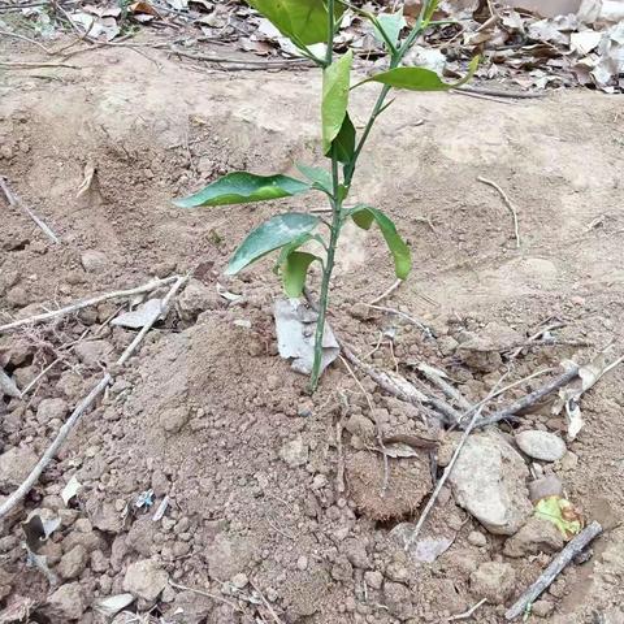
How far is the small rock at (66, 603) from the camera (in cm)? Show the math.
Opposite edges: (49, 608), (85, 593)
Physical size ≈ 2.4 cm
Size in pixels = √((85 - 49)² + (608 - 593)²) = 39 px
Focal length ≈ 740 px
Distance = focal length × physical size / size in pixels = 740 × 2.4 / 39 = 45.5 cm
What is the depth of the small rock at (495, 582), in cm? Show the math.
Opposite edges: (469, 582), (516, 582)
Physical size ≈ 3.0 cm
Size in pixels = 516 - 469 = 47 px
Distance = focal length × physical size / size in pixels = 740 × 3.0 / 47 = 47.2 cm
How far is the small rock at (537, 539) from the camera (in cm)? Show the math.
Opposite edges: (503, 549), (564, 541)
Physical size ≈ 4.0 cm
Size in pixels = √((564 - 503)² + (549 - 541)²) = 62 px
Distance = focal length × physical size / size in pixels = 740 × 4.0 / 62 = 47.7 cm
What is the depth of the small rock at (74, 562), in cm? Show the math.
Opposite edges: (75, 545), (75, 579)
Physical size ≈ 2.1 cm
Size in pixels = 579 - 545 = 34 px
Distance = focal length × physical size / size in pixels = 740 × 2.1 / 34 = 45.7 cm
